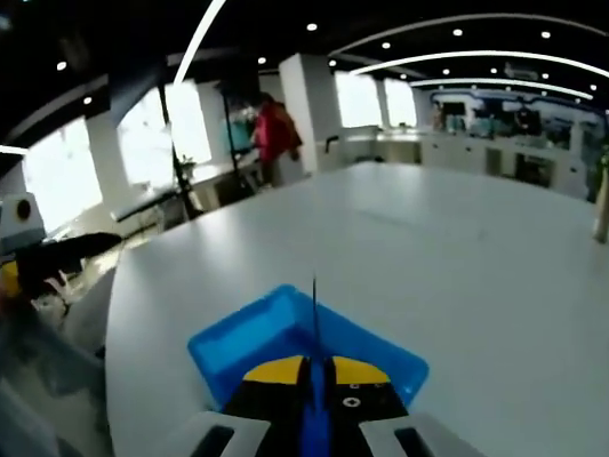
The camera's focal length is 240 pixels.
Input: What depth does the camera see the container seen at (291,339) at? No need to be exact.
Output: 0.24 m
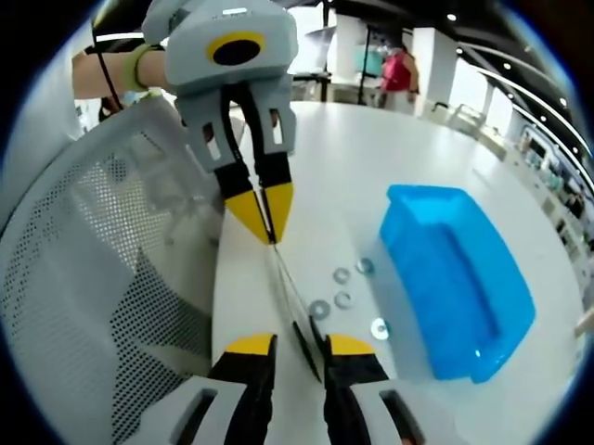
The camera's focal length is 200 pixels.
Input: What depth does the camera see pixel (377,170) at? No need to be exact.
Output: 0.28 m
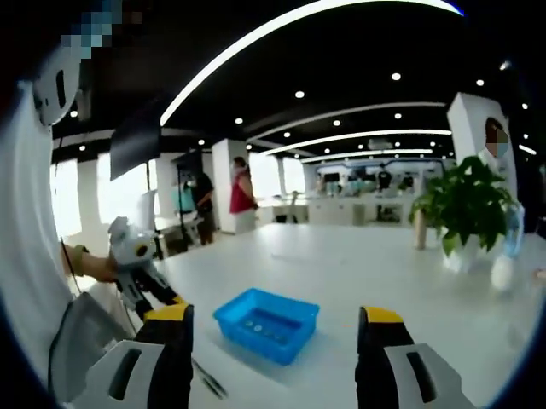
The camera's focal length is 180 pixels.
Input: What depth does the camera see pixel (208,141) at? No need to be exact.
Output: 4.02 m
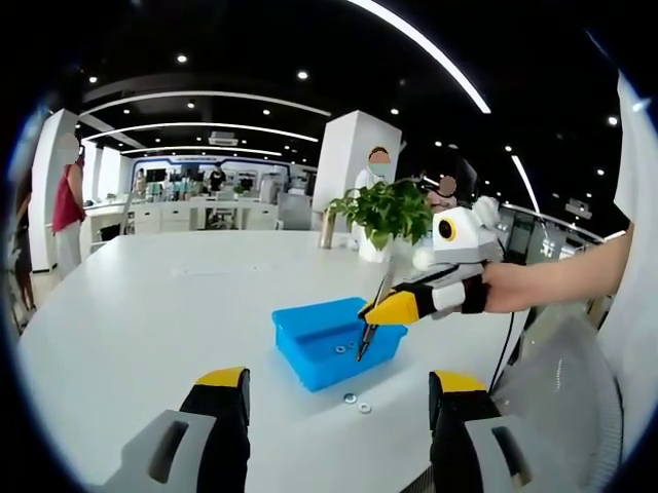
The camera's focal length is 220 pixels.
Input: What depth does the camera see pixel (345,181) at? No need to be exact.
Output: 2.81 m
